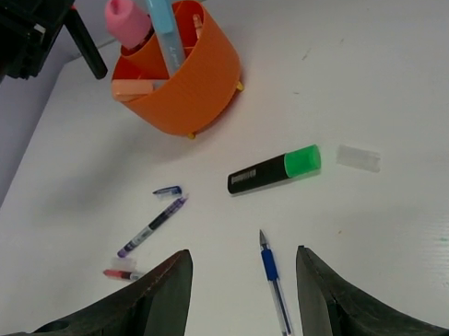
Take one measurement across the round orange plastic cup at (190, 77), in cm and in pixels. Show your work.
Actual size ≈ 13.9 cm
Edges: (163, 131), (217, 25)
Size in the image = sqrt((217 - 163)^2 + (131 - 25)^2) = 119 px
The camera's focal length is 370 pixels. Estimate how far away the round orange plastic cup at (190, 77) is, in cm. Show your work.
Depth = focal length * actual size / size in the image = 370 * 13.9 / 119 = 43.2 cm
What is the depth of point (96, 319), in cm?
7.8
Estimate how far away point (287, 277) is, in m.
0.328
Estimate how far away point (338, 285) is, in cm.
10.0
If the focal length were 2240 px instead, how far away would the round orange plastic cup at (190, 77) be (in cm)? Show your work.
Depth = focal length * actual size / size in the image = 2240 * 13.9 / 119 = 261.6 cm
